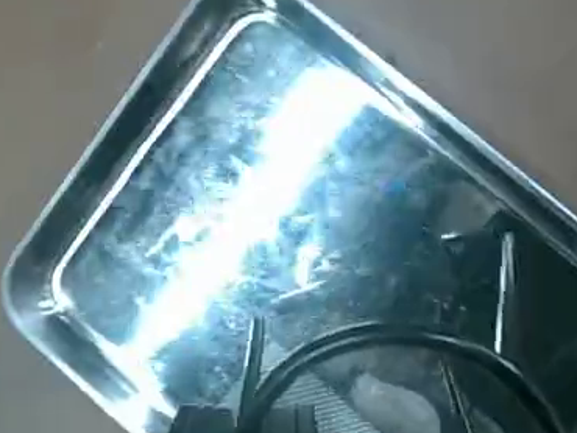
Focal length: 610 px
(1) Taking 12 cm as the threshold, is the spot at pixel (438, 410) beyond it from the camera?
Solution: Yes.
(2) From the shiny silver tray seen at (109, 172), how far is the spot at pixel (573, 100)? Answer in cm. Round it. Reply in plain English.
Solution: About 21 cm apart.
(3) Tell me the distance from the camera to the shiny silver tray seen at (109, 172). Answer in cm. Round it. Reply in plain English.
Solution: 29 cm, roughly.
